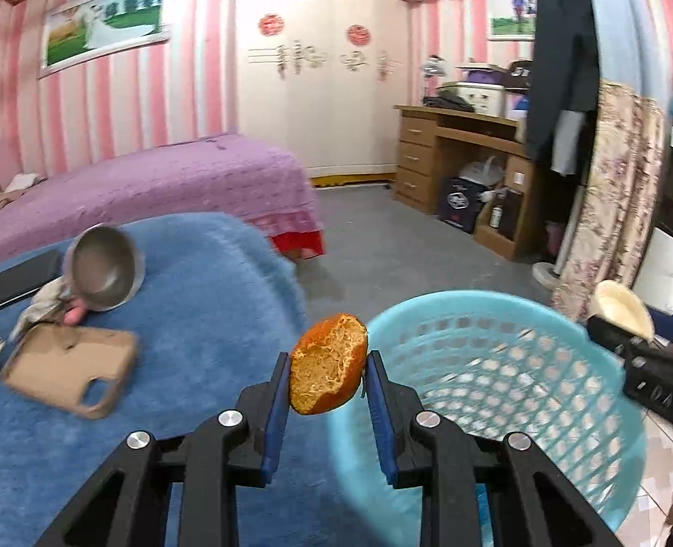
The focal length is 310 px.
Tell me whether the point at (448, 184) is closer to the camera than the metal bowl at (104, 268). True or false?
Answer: false
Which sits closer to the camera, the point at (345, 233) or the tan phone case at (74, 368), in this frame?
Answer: the tan phone case at (74, 368)
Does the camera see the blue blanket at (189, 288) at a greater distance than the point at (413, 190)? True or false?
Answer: false
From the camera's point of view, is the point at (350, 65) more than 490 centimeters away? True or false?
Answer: false
